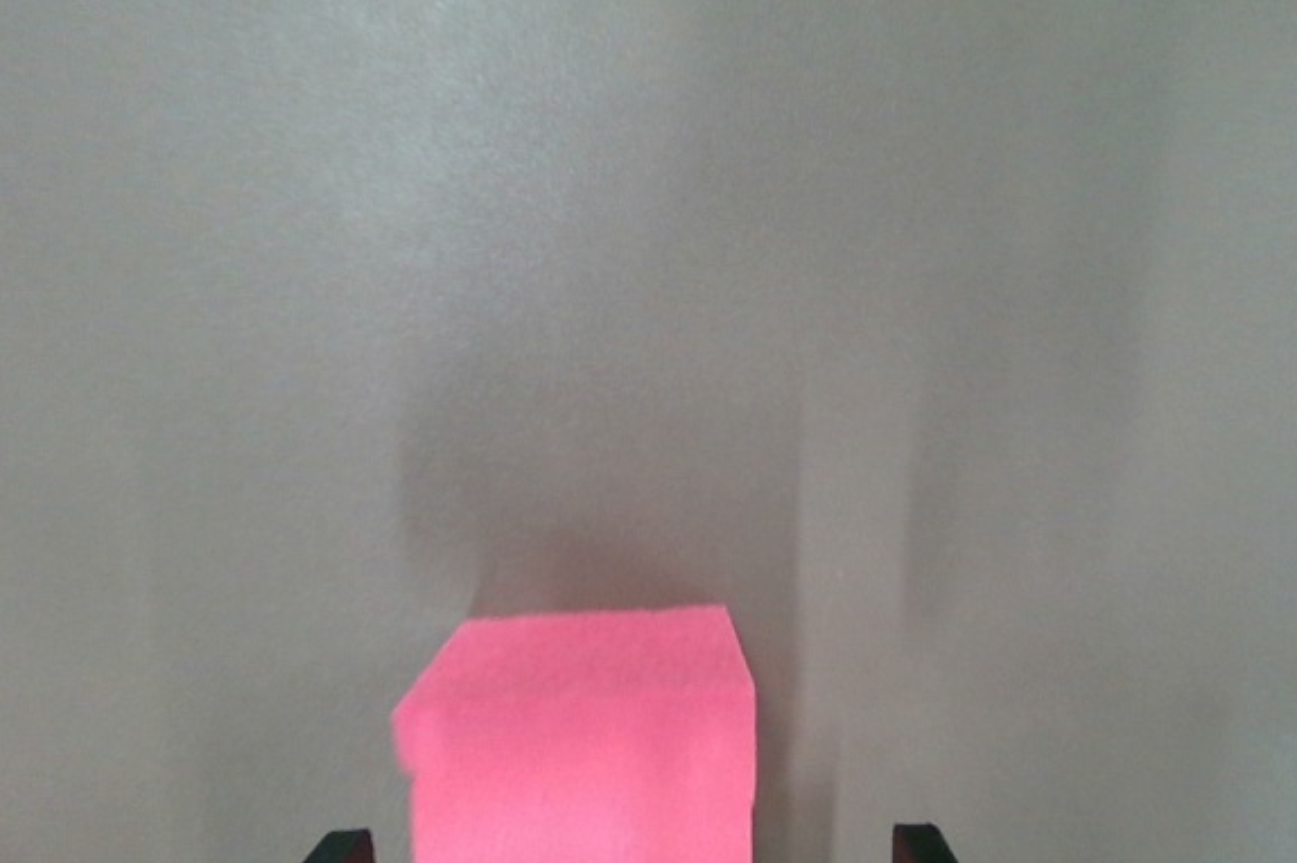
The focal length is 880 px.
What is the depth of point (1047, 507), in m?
0.200
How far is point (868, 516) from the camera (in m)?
0.198
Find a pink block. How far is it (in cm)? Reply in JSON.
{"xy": [579, 746], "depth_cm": 13.7}
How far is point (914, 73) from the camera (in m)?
0.184
